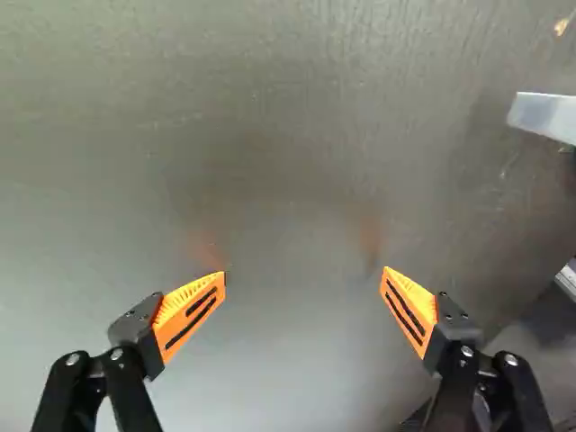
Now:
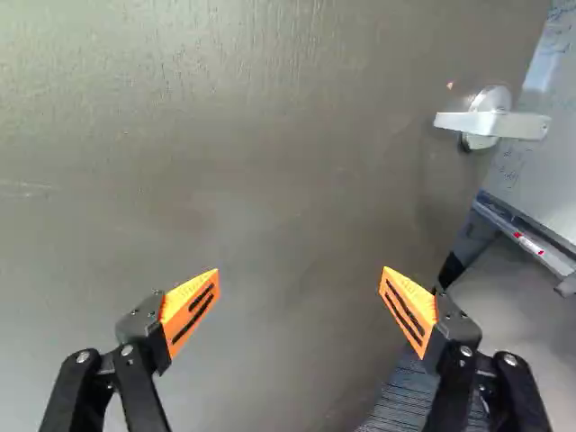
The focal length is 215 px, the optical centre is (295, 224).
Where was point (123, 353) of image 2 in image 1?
on the gripper
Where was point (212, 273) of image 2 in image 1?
moved
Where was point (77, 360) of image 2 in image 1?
on the gripper
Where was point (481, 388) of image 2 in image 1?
on the gripper
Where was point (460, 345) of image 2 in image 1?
on the gripper
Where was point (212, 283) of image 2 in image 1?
moved
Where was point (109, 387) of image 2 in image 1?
on the gripper
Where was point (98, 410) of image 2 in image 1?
on the gripper
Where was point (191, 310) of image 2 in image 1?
on the gripper
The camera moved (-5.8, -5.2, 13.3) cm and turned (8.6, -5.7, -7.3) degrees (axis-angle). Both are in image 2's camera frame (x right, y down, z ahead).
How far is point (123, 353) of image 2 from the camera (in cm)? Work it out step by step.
Match in image 1: it moves with the camera, so can't triangulate
Estimated depth ≈ 9.9 cm
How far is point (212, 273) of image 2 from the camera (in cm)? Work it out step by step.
Match in image 1: it moved, so can't triangulate
Estimated depth ≈ 17.2 cm
